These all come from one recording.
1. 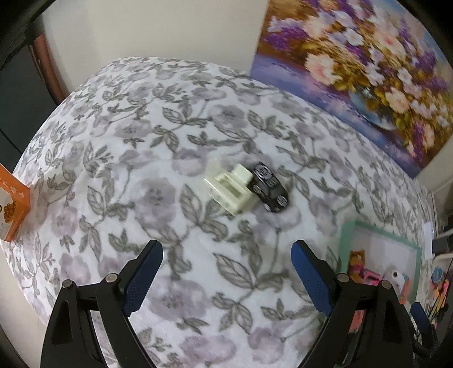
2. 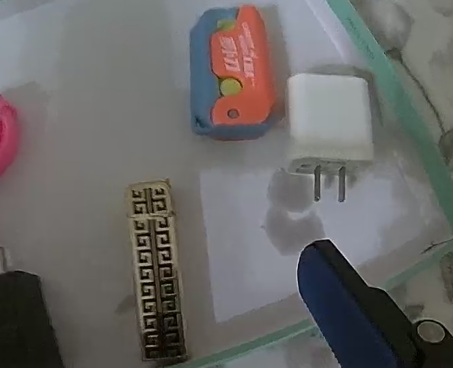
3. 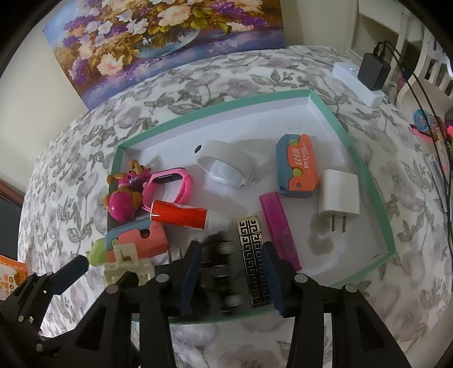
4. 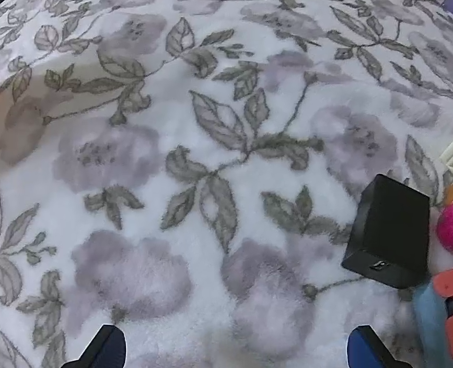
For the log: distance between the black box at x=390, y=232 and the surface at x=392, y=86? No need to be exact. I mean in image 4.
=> ~15 cm
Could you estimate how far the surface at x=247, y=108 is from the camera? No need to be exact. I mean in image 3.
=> ~21 cm
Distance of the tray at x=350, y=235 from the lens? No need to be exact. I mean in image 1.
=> ~19 cm
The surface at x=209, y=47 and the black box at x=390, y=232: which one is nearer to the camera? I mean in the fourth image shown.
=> The black box at x=390, y=232
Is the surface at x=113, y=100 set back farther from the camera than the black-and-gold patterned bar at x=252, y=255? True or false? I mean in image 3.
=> True
